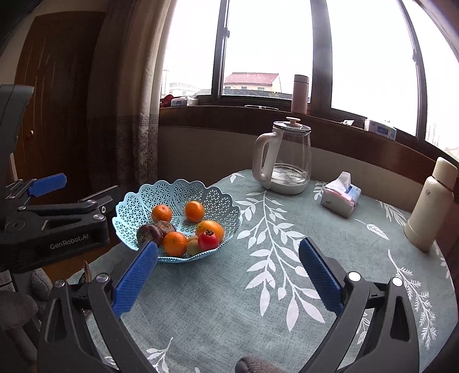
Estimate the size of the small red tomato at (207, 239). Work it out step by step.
Physical size ≈ 2.5 cm
Opposite edges: (203, 232), (212, 249)
Size in the image = √((212 − 203)² + (249 − 232)²) = 19 px
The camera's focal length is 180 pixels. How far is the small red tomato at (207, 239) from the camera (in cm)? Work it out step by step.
Depth = focal length × physical size ÷ size in the image = 180 × 2.5 ÷ 19 = 23.7 cm
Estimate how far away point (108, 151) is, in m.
1.08
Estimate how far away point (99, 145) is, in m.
1.08
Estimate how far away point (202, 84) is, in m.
0.88
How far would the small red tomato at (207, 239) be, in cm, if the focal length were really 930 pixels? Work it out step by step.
Depth = focal length × physical size ÷ size in the image = 930 × 2.5 ÷ 19 = 122.4 cm
